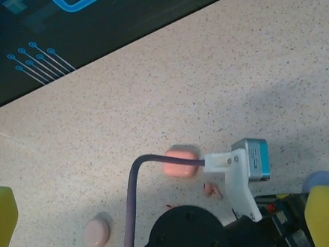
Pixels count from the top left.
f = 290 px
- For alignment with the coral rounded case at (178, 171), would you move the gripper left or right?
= right
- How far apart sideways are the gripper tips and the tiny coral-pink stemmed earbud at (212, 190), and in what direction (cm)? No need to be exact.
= right by 8
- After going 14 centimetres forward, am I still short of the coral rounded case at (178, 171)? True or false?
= true
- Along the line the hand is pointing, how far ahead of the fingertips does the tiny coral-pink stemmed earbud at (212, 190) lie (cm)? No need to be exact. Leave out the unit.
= 27
